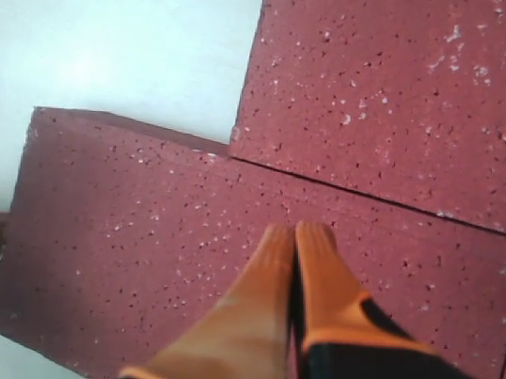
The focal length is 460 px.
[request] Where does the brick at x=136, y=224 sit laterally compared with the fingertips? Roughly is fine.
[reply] left: 0.07 meters
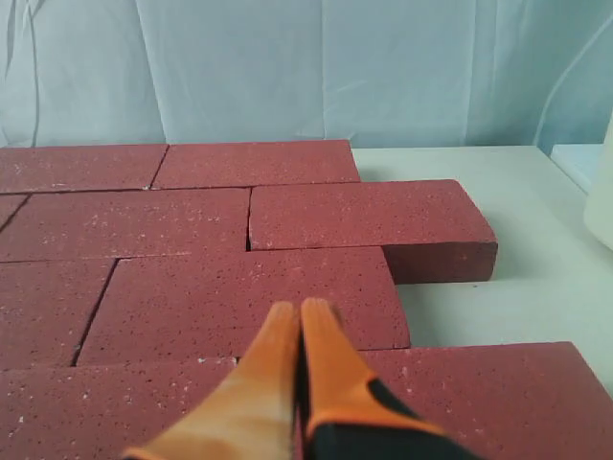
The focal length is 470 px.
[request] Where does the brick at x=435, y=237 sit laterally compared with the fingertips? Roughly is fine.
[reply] right: 0.13 meters
